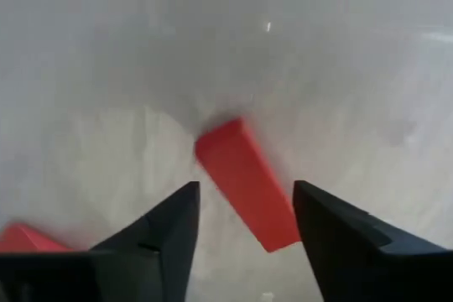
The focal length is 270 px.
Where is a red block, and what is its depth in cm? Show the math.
Pixel: (227, 150)
Opposite edges: (228, 200), (274, 174)
Apparent span = √((274 - 228)² + (200 - 174)²) = 53 px
Actual span ≈ 2.8 cm
Depth = focal length × actual span / apparent span = 270 × 2.8 / 53 = 14.3 cm
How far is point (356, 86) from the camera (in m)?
0.128
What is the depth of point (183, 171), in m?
0.143
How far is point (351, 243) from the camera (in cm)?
6.6
